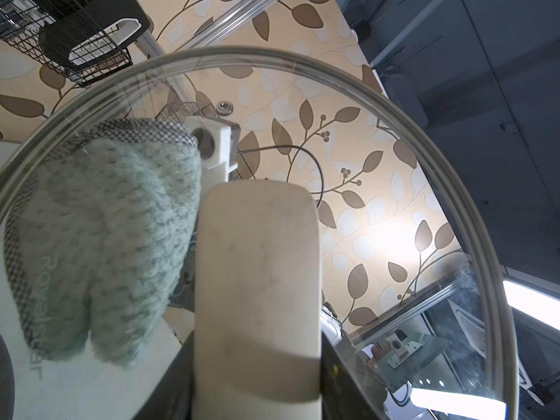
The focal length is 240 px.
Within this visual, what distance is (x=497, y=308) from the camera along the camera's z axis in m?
0.15

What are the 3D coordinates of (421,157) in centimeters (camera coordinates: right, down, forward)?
(10.1, -3.6, 17.8)

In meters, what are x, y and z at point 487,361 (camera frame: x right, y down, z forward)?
(0.118, 0.081, 0.146)

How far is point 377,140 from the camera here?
73.9 centimetres

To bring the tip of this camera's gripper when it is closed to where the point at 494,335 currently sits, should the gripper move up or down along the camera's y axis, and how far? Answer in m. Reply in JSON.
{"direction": "down", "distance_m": 0.019}

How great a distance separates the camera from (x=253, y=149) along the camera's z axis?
709 mm

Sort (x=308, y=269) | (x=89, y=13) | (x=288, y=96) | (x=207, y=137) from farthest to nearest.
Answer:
(x=288, y=96)
(x=89, y=13)
(x=207, y=137)
(x=308, y=269)

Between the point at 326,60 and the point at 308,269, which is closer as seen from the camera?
the point at 308,269

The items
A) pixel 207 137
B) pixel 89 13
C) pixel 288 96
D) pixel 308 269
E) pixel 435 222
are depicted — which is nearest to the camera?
pixel 308 269

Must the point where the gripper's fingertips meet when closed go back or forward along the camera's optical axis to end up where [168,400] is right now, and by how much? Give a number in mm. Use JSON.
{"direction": "back", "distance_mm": 34}

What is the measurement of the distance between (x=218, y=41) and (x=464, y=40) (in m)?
2.58

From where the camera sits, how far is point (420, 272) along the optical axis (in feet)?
2.64

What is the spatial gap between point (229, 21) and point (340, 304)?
2.854 feet

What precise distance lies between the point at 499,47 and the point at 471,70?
23.1 centimetres

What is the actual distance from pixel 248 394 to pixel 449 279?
0.93m

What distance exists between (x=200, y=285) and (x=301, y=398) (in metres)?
0.04

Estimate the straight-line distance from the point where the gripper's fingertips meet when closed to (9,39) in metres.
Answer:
0.36

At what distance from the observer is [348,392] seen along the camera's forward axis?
6.7 cm

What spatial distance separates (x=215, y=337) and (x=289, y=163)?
2.221 feet

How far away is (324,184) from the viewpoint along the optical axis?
0.74 meters

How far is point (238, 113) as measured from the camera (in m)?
0.69

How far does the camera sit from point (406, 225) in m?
0.78

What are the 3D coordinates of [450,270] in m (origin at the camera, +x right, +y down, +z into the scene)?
(0.548, 0.184, 0.812)

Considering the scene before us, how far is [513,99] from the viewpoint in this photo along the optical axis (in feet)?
7.21

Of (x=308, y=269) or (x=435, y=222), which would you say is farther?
(x=435, y=222)

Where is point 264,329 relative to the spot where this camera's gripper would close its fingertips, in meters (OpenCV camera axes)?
(0.004, -0.016, -0.024)

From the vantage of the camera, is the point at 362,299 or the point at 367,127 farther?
the point at 362,299
